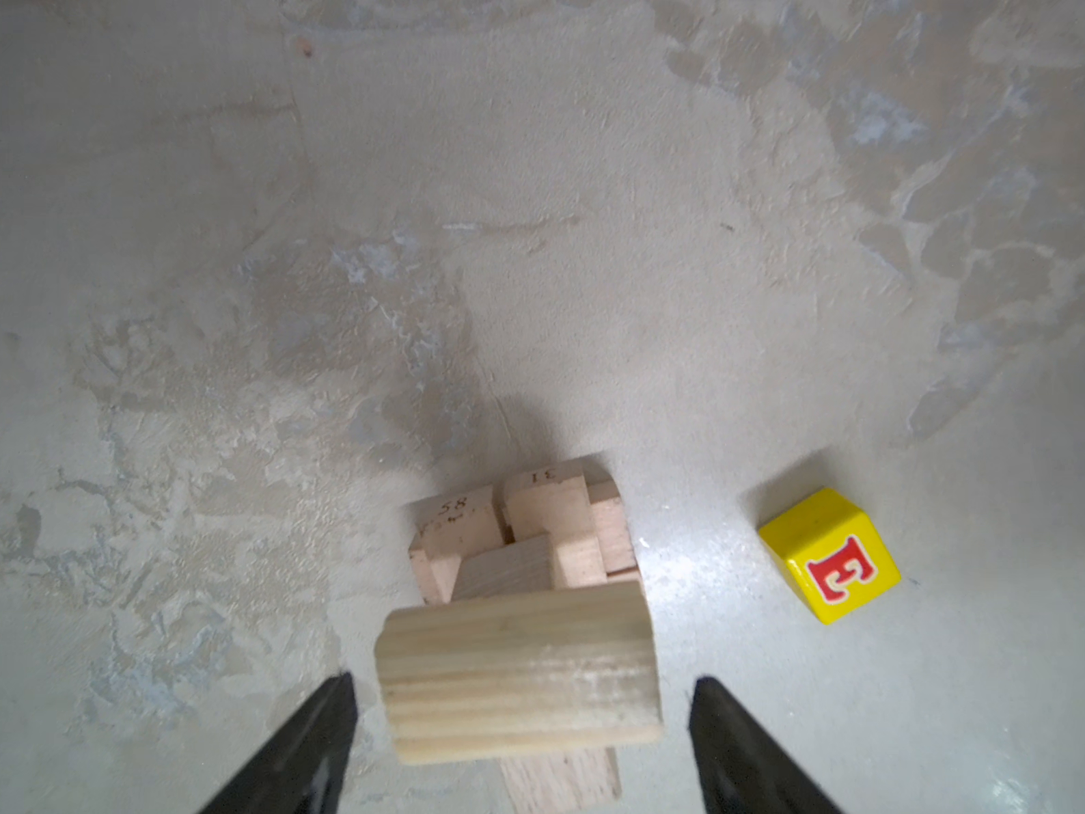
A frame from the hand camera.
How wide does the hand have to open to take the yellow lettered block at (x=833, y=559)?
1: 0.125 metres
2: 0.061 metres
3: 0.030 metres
3
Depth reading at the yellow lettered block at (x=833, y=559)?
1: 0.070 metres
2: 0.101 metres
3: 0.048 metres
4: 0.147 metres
4
